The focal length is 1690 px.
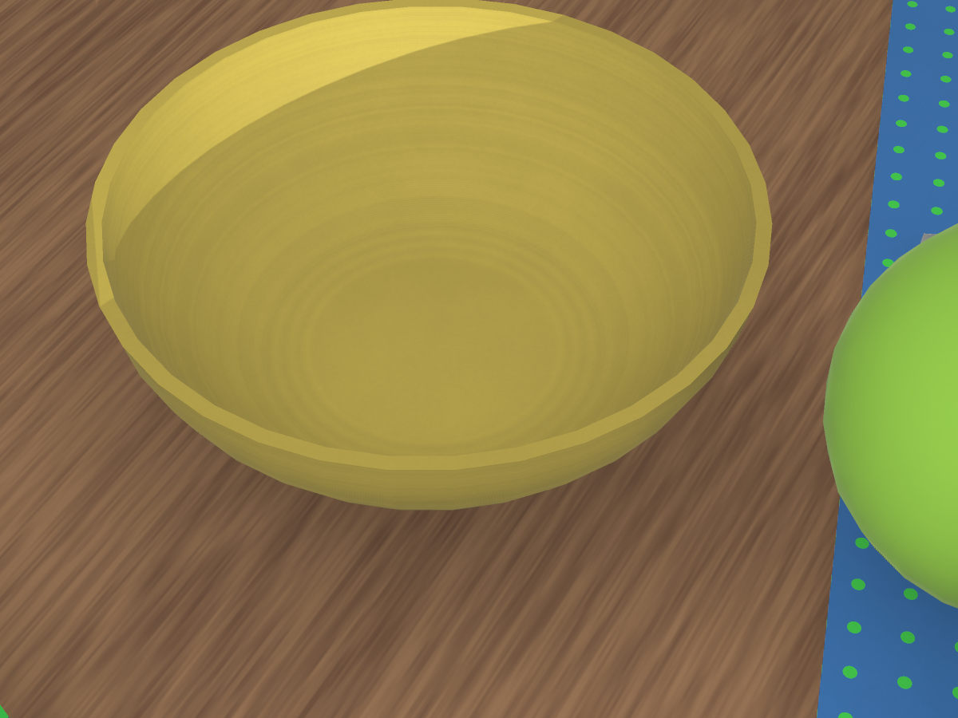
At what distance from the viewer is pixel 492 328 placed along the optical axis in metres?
0.359

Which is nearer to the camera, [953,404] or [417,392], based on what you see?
[953,404]

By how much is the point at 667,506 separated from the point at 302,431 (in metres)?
0.074

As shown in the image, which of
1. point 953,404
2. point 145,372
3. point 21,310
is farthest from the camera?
point 21,310

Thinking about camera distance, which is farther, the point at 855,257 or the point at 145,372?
the point at 855,257

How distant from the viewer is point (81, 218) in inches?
15.26

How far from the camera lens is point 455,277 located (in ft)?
1.212

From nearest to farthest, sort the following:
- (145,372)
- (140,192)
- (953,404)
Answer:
(953,404) → (145,372) → (140,192)

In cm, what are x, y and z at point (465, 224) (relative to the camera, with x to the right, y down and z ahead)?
(-0.3, -3.0, 37.9)

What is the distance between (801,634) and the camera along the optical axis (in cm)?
31.3

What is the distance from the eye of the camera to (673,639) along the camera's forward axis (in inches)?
12.29

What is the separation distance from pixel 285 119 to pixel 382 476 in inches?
4.53

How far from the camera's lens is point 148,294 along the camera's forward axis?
0.335m

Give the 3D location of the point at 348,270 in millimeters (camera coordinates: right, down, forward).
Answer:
(-29, -20, 370)

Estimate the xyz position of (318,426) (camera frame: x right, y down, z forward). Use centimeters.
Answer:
(-3.2, 1.4, 34.0)

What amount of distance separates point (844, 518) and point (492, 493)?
0.078m

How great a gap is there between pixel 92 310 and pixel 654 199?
0.124 m

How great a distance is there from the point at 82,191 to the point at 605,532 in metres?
0.153

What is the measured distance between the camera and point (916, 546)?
0.938 feet

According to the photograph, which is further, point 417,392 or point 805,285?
point 805,285

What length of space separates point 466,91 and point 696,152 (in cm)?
5.7

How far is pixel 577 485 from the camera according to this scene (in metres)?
0.336

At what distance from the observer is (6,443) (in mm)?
343
